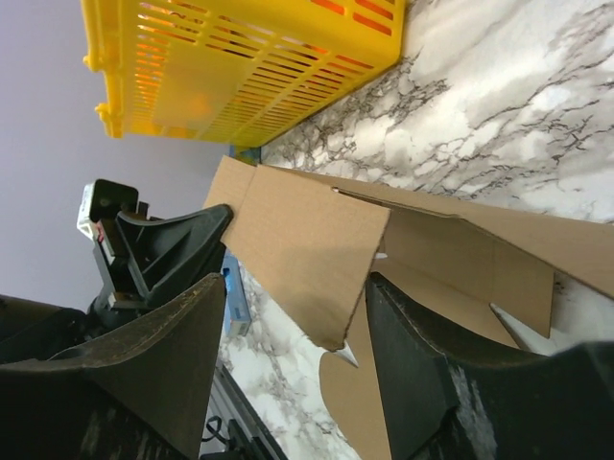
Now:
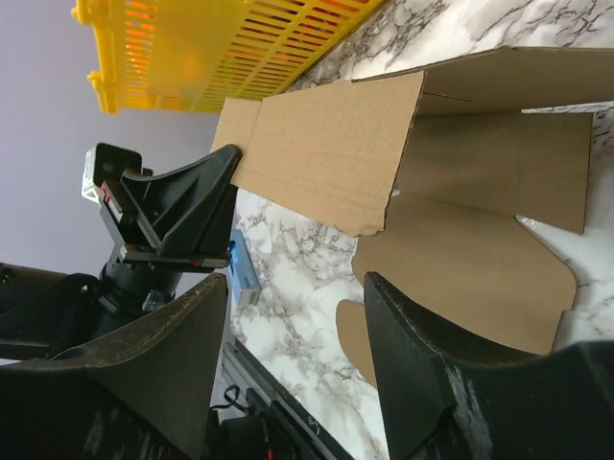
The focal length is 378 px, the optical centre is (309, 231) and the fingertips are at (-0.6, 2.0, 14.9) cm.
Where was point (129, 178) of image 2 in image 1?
[124, 220]
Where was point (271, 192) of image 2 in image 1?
[254, 267]
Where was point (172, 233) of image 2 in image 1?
[160, 285]
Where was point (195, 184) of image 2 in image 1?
[186, 237]
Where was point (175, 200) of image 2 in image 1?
[166, 250]
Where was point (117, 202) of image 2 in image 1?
[110, 244]
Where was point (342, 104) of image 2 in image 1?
[321, 207]
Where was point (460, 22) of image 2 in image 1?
[459, 107]
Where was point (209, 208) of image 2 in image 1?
[198, 264]
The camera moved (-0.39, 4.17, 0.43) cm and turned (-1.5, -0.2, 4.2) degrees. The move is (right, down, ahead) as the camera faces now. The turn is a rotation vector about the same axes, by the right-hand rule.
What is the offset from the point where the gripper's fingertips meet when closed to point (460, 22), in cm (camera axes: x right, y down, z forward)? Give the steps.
In image 1: (459, 107)
Lens distortion: small
Without the rotation = (459, 107) rotated by (1.5, 0.2, -4.2) degrees = (452, 85)
Parallax in y = 85 - 22 = 63 px
Pixels from centre = 85 - 231 = -146 px
Depth = (focal length · move down - pixels from centre · move ahead) / parallax = (378 · 4.17 - (-146) · 0.43) / 63 = (1576.26 - (-62.78)) / 63 = 1639.04 / 63 = 26.0 cm
Right of the camera ≈ 10.5 cm
Down from the camera ≈ -14.6 cm
From the fingertips = (right, down, depth) - fingertips = (10.5, -14.6, 26.0) - (-0.6, 2.0, 14.9) = (11.1, -16.6, 11.1) cm
If I closed now, would that point be between the fingertips? no
